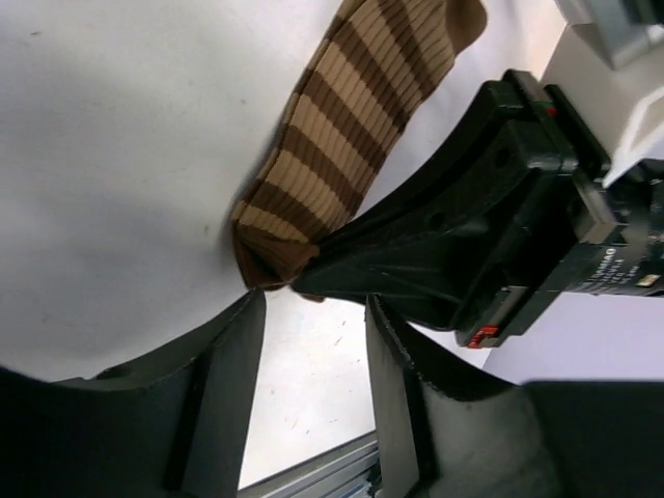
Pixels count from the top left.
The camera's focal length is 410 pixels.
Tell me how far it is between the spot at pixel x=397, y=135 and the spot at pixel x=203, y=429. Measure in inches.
7.3 in
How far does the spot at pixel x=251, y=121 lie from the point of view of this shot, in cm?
15.8 cm
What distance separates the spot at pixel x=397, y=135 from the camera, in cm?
22.4 cm
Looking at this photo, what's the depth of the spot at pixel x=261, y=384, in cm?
23.5 cm
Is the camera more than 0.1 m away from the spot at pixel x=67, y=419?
no
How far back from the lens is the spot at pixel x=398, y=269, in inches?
7.2 in
